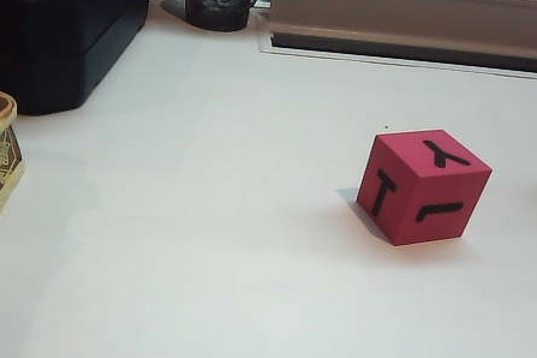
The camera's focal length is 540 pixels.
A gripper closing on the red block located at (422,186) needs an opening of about 69 millimetres.
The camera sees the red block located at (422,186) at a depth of 311 millimetres.
